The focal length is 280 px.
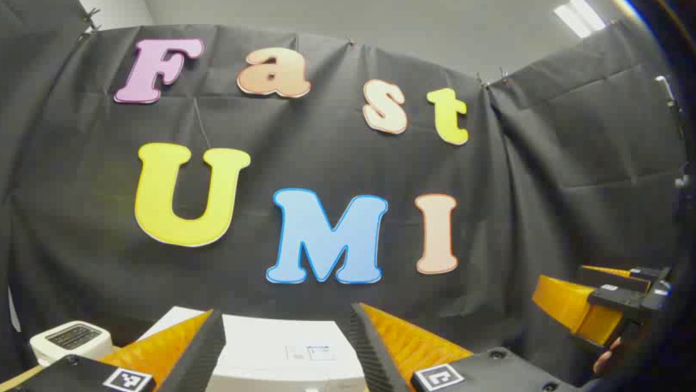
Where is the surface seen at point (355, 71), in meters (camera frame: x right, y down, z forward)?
(0.052, -0.541, 0.964)

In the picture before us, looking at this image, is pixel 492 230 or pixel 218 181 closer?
pixel 218 181

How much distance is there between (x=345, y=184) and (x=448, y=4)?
2071 millimetres

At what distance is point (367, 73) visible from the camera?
986mm

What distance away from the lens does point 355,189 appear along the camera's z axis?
85.6 centimetres

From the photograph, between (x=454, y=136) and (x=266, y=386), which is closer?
(x=266, y=386)

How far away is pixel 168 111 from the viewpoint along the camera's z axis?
2.292 ft

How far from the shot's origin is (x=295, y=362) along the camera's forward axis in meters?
0.403

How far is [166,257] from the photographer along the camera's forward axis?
23.71 inches

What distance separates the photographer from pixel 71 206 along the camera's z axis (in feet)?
1.607

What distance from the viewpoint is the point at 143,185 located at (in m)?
0.614

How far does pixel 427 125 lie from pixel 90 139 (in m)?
1.218

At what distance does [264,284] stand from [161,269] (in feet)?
0.969

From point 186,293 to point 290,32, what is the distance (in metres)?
1.144

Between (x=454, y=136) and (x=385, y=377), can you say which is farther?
(x=454, y=136)

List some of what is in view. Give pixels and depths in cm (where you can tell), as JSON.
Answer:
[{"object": "white microwave", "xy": [282, 387], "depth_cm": 33.4}, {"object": "white toaster", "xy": [72, 340]}]

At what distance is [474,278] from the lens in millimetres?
893

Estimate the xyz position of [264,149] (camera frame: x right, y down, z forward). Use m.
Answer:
(-0.248, -0.160, 0.784)
